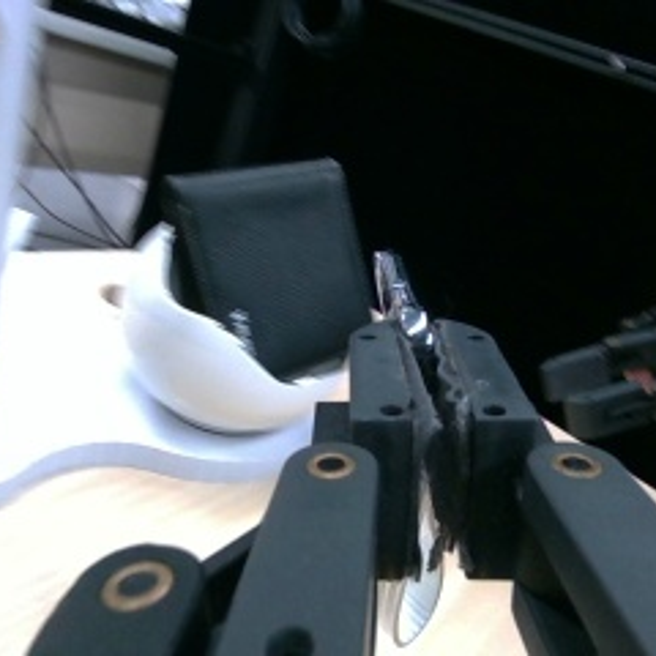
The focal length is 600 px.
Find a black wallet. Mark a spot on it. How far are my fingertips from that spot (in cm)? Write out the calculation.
Where the fingertips would meet: at (419, 367), depth ~ 11.4 cm
Black wallet: at (266, 271), depth ~ 31.9 cm
Ahead = object depth - fingertip depth = 31.9 - 11.4 = 20.5 cm
Right of the fingertips ~ -6.5 cm
Down from the fingertips ~ -3.8 cm
Distance = sqrt(ahead**2 + right**2 + down**2) = sqrt(20.5**2 + (-6.5)**2 + (-3.8)**2) = 21.8 cm
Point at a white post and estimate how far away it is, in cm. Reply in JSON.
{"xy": [1, 61], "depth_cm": 19.0}
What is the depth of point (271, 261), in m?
0.32
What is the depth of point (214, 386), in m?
0.29
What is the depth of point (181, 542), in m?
0.27
